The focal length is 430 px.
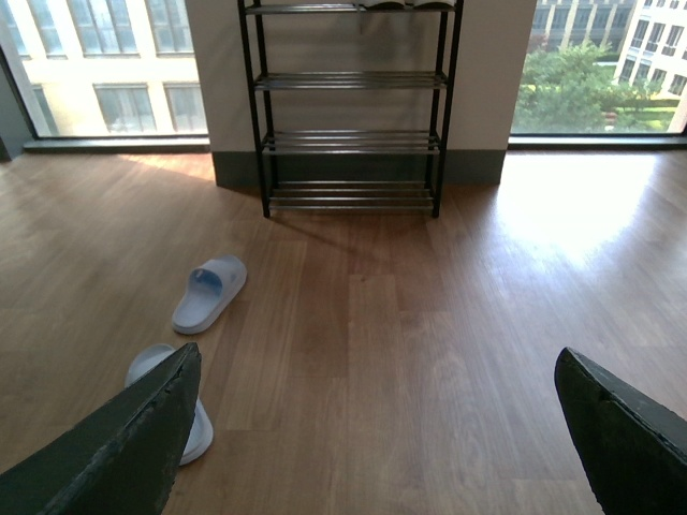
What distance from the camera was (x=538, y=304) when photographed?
925mm

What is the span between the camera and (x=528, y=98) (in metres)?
1.71

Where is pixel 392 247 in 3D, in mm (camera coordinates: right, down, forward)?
(128, -40, 1130)

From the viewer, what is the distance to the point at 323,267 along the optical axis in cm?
104.9

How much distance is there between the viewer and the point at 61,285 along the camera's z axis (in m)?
1.00

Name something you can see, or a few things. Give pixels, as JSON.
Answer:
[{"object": "shoe rack", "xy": [349, 141]}]

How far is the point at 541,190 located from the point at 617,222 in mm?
268

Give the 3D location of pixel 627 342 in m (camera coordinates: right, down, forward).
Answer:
(0.548, 0.155, 0.818)

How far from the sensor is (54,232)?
3.984 ft

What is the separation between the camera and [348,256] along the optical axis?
3.578 ft

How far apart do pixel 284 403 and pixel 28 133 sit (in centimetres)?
173.5

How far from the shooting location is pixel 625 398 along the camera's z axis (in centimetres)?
7.8

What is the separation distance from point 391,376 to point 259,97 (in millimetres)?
959

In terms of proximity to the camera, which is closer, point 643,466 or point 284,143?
point 643,466

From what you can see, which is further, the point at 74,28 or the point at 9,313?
the point at 74,28

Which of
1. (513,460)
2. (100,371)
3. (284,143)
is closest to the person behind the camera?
(513,460)

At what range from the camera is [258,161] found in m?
1.29

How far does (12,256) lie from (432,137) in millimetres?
1227
